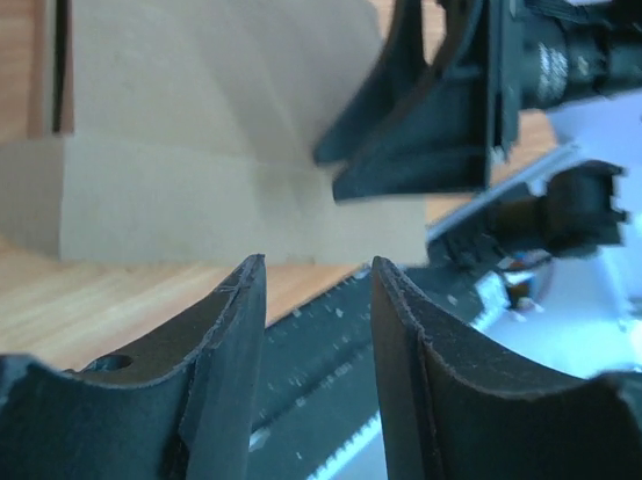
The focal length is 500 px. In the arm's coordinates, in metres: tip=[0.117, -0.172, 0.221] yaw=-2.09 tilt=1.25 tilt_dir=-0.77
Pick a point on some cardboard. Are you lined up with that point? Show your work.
Cardboard: at (225, 45)
Spot straight below the gripper: (111, 305)
Gap right in the image ≈ 0.028 m
Gap up in the image ≈ 0.159 m
Image right, in the arm's axes = (cos(yaw), sin(yaw)) = (cos(-2.09), sin(-2.09)) = (-0.496, -0.868)
Image up, in the arm's axes = (-sin(yaw), cos(yaw)) = (0.868, -0.496)
Move = gap right × image right + gap up × image up = 0.028 × (-0.496, -0.868) + 0.159 × (0.868, -0.496) = (0.124, -0.103) m
Goal = tip + move = (0.117, -0.172) + (0.124, -0.103) = (0.241, -0.275) m
Length of the move = √(0.124² + (-0.103)²) = 0.161 m
Lined up (within 0.02 m)? 0.161 ≥ 0.02, so no
